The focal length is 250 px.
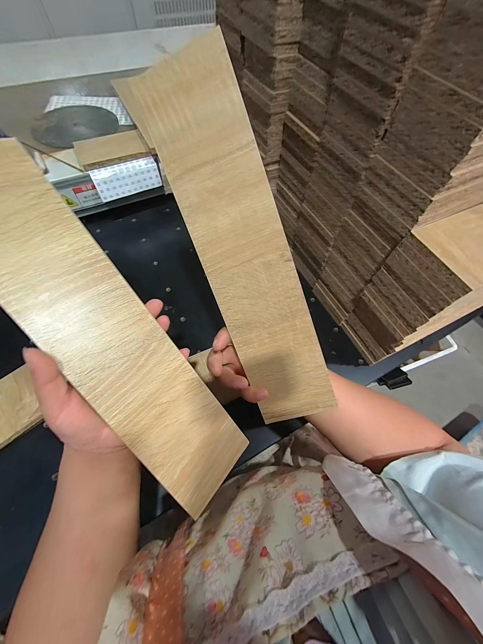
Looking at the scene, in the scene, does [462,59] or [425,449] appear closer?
[462,59]

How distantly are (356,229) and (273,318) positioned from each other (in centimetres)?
20.6

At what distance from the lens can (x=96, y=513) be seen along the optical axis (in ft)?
0.71

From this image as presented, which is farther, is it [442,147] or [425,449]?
[425,449]

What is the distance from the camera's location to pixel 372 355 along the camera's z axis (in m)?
0.43

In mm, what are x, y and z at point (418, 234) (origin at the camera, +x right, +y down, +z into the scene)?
(204, -100, 285)

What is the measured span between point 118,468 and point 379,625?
21.9 cm

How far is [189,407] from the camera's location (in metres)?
0.26

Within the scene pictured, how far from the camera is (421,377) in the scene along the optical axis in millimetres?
1453

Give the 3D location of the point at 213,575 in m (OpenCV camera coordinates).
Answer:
(-0.021, 0.189, 0.185)

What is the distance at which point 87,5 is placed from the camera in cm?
144.7

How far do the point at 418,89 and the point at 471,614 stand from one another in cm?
38.1

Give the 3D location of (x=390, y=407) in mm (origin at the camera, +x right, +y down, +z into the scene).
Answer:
(180, 103, 298)

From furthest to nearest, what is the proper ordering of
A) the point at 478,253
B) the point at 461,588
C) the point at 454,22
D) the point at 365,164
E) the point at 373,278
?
1. the point at 373,278
2. the point at 365,164
3. the point at 478,253
4. the point at 454,22
5. the point at 461,588

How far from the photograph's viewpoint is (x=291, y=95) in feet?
1.20

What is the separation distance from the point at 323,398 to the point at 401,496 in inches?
4.31

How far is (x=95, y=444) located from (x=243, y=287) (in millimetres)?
203

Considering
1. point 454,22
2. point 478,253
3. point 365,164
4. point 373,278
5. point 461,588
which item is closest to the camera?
point 461,588

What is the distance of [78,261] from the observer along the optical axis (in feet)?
0.75

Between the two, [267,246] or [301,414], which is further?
[301,414]

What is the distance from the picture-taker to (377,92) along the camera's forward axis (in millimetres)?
262

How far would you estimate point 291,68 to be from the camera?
346 millimetres

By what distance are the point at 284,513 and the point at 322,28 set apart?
515 millimetres
